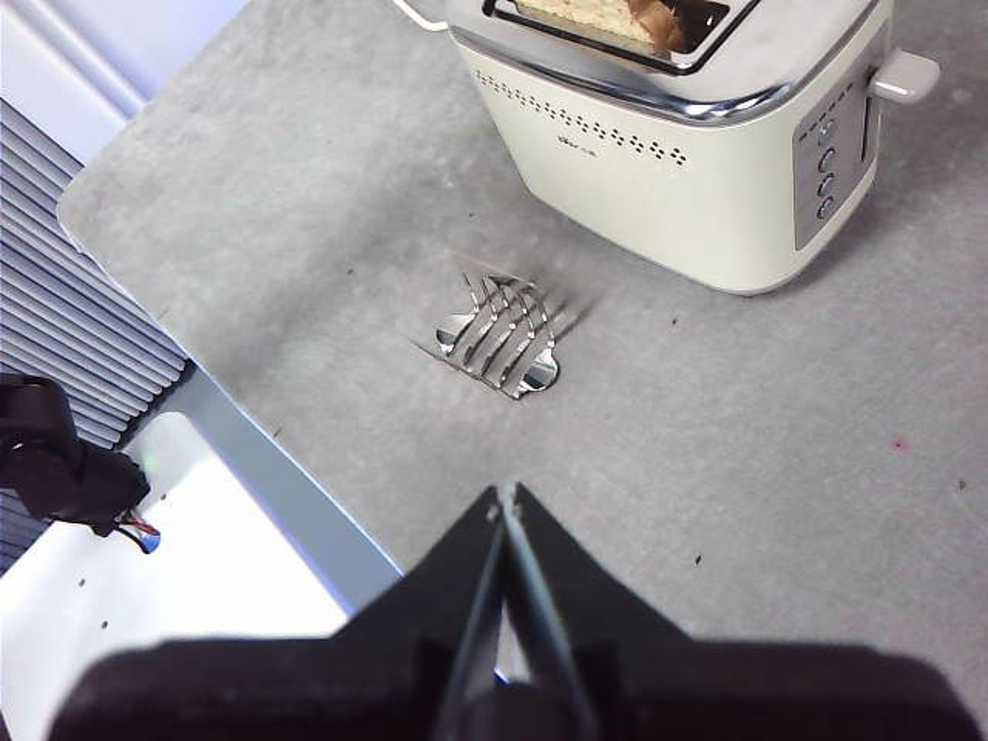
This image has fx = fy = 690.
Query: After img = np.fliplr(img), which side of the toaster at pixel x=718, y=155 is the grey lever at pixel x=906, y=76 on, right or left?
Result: left
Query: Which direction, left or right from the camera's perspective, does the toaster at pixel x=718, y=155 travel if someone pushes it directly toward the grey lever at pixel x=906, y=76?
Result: right
